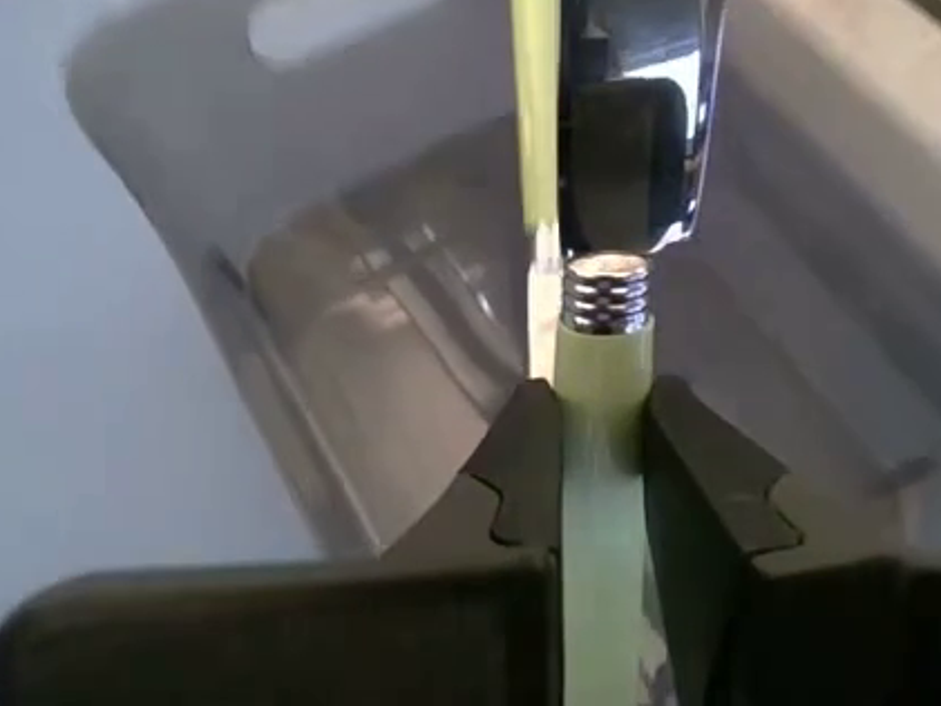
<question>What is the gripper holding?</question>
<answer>A pale green handle with a metal collar</answer>
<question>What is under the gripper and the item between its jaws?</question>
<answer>A grey plastic bin</answer>
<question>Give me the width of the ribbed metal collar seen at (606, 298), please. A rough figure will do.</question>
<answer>For the ribbed metal collar seen at (606, 298), the width is 1 centimeter.</answer>
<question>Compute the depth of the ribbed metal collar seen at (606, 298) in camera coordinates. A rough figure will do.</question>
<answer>The distance between the lens and the ribbed metal collar seen at (606, 298) is 10 centimeters.</answer>
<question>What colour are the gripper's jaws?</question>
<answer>The gripper's jaws are black.</answer>
